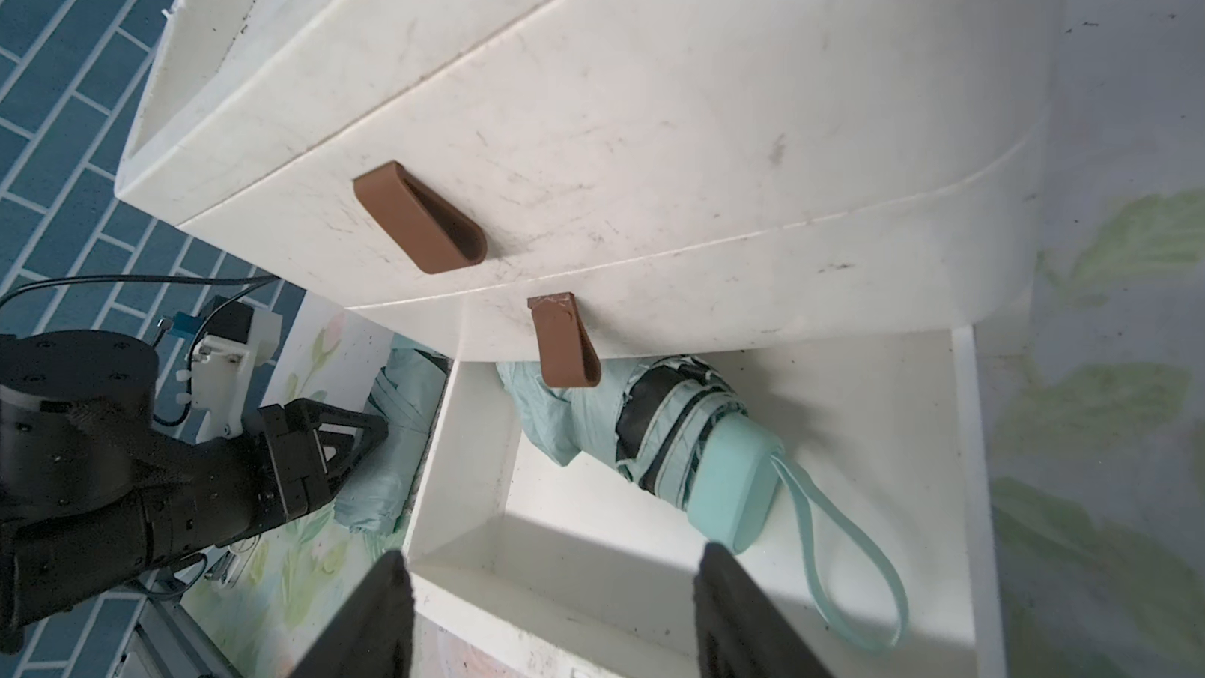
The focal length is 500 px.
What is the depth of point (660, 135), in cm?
10.5
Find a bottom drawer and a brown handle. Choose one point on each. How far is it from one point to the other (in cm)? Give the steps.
Bottom drawer: pixel (549, 559), depth ≈ 29.6 cm
Brown handle: pixel (439, 237), depth ≈ 14.0 cm
Difference across the image ≈ 16.8 cm
Depth difference = 29.6 − 14.0 = 15.6 cm
Distance = √(difference across the image² + depth difference²) = √(16.8² + 15.6²) = 22.9 cm
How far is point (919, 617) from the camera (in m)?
0.192
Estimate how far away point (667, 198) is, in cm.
12.2
